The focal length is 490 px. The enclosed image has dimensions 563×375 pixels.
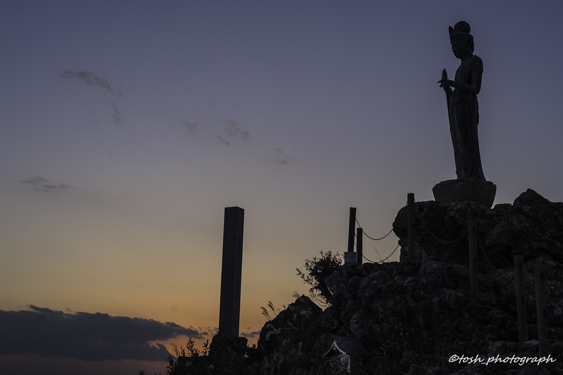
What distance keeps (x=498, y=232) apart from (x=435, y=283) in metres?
3.92

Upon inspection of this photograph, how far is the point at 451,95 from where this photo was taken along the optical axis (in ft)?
60.7

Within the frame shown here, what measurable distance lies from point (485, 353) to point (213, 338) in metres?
7.73

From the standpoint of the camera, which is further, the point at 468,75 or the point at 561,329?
the point at 468,75

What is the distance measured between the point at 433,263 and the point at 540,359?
4.04 metres

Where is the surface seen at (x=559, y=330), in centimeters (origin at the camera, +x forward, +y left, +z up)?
(1019, -582, -298)

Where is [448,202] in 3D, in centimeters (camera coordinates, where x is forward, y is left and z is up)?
(1680, -575, -52)

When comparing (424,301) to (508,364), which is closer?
(508,364)

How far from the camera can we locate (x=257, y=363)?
13938mm

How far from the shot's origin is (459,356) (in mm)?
10445

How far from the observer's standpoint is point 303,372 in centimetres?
1231

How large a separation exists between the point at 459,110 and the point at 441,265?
7806 millimetres

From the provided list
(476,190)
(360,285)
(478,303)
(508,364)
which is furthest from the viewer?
(476,190)

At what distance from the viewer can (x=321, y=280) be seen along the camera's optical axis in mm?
16094

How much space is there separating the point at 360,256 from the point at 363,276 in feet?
16.2

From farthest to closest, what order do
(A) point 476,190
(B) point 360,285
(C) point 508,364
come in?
(A) point 476,190
(B) point 360,285
(C) point 508,364

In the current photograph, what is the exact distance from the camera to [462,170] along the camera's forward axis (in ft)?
57.3

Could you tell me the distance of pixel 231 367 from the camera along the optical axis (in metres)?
13.4

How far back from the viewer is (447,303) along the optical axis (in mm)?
11102

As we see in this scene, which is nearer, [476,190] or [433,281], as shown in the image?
[433,281]

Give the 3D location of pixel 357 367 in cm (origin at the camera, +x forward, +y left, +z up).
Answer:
(1137, -176, -418)

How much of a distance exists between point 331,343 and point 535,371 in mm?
5474

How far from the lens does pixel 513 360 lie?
8.92 metres
